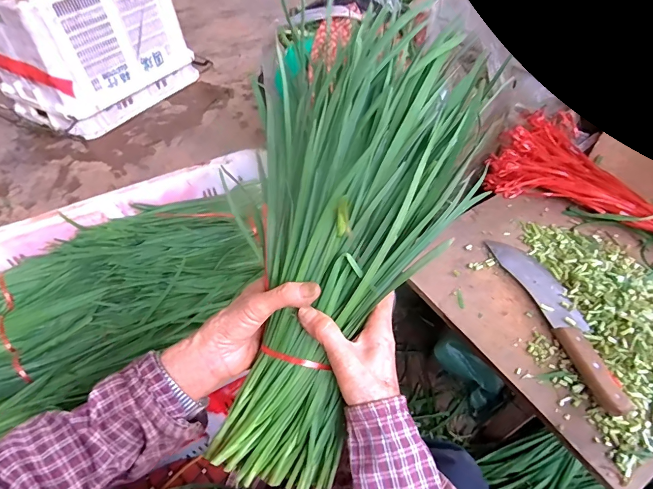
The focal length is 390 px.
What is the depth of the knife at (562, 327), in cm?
53.8
